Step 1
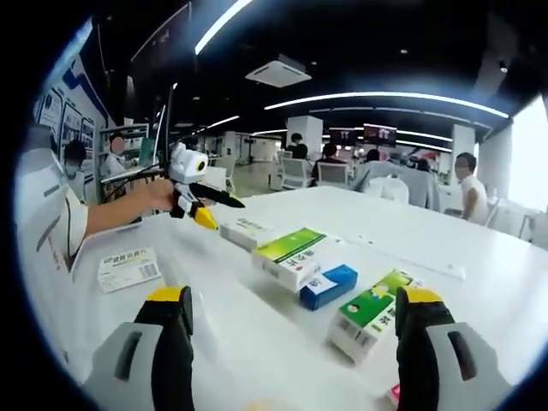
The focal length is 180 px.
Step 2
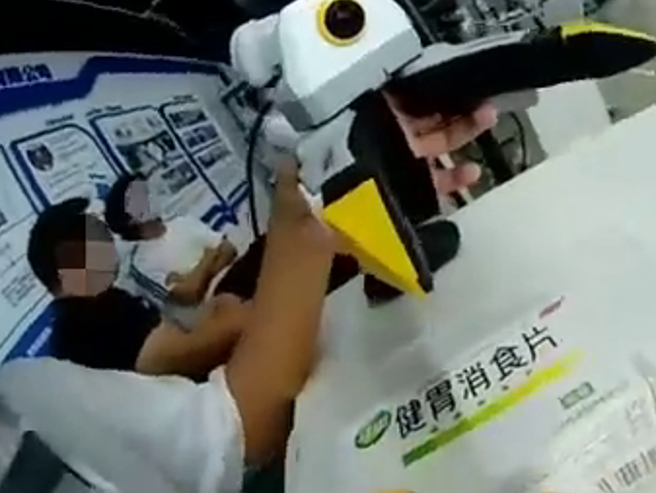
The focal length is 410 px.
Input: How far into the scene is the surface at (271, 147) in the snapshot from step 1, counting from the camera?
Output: Around 4.76 m.
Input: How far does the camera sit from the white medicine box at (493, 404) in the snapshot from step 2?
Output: 0.12 m.
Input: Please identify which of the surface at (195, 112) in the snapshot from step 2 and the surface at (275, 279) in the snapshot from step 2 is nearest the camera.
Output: That would be the surface at (275, 279) in the snapshot from step 2.
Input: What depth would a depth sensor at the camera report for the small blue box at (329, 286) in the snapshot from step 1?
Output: It's about 0.21 m away.
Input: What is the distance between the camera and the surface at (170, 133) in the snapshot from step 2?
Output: Somewhere near 3.00 m.
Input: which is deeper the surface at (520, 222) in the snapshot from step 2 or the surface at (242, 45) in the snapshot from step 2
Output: That's the surface at (520, 222) in the snapshot from step 2.
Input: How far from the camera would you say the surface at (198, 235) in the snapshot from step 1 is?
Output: That's 0.37 m.
